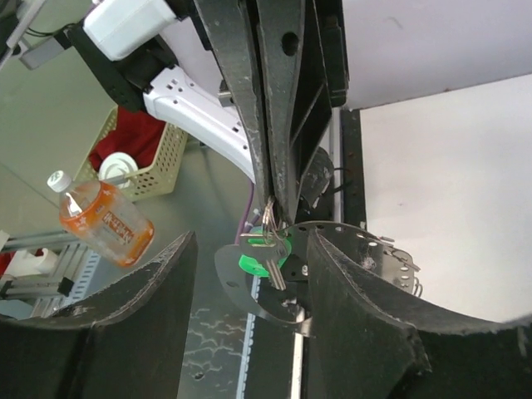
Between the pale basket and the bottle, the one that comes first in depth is the bottle.
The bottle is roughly 95 mm across.
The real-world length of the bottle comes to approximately 195 mm.
